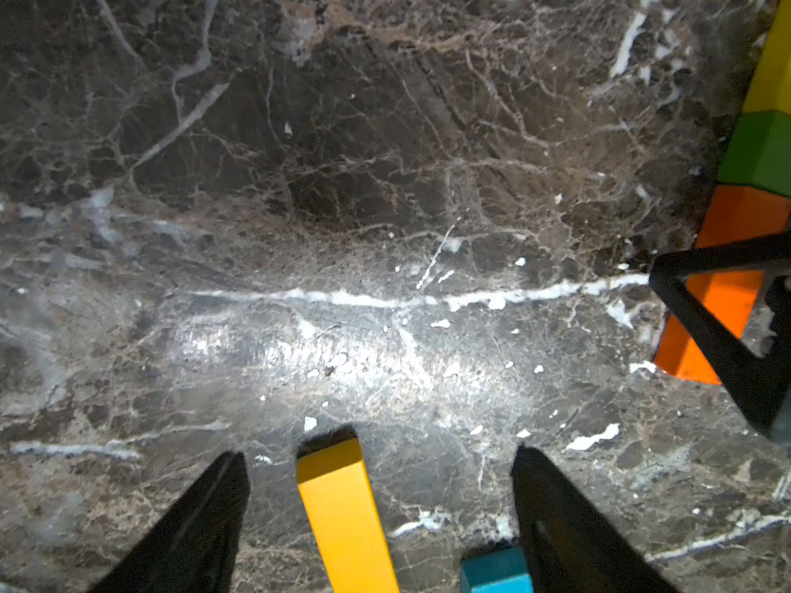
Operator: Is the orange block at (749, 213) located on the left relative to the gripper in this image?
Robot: Nope.
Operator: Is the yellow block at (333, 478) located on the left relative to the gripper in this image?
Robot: Yep.
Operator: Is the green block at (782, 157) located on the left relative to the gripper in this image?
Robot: Nope.
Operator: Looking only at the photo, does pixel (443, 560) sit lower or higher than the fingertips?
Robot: Lower.
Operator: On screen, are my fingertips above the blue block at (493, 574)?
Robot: Yep.
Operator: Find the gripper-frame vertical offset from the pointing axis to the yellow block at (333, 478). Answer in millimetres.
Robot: Down 65mm.
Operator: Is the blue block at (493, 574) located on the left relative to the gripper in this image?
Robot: Nope.
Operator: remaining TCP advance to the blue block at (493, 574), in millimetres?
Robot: 41mm.
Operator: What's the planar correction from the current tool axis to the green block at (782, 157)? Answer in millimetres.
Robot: Right 181mm, up 48mm.
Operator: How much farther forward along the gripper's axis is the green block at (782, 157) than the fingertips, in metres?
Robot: 0.104m.
